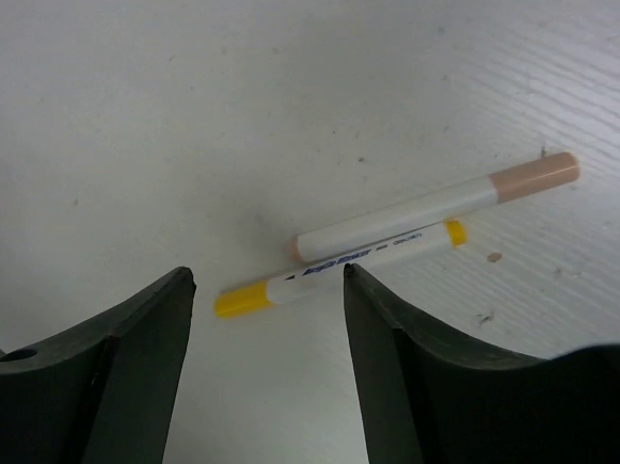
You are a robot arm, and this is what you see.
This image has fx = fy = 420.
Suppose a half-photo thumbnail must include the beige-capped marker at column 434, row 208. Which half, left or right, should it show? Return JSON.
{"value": "right"}

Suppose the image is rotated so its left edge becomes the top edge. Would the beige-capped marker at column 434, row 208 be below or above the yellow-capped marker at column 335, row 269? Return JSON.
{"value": "below"}

